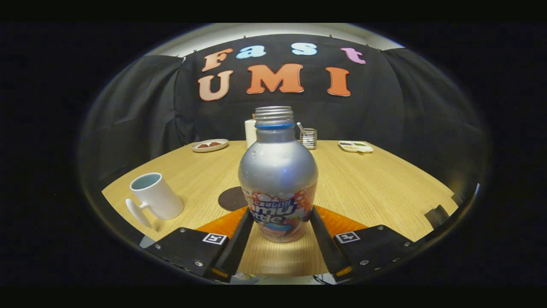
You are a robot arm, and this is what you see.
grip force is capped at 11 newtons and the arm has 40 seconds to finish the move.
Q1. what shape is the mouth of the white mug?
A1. round

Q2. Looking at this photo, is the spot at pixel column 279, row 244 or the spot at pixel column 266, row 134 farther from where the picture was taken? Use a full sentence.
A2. Comparing the spot at pixel column 279, row 244 with the spot at pixel column 266, row 134, the object at greater depth is the spot at pixel column 279, row 244.

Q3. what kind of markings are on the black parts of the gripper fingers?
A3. black and white square tags

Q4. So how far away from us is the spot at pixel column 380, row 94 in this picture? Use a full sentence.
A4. From the lens, the spot at pixel column 380, row 94 is about 0.705 metres away.

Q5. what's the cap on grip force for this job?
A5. the grip force is capped at 11 newtons.

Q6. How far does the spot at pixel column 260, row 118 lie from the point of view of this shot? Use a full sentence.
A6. The spot at pixel column 260, row 118 appears at a camera distance of 0.093 metres.

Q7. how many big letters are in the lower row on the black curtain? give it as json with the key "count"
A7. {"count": 3}

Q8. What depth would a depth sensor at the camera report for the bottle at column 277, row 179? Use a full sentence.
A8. Seen from the camera, the bottle at column 277, row 179 lies at a depth of 0.092 metres.

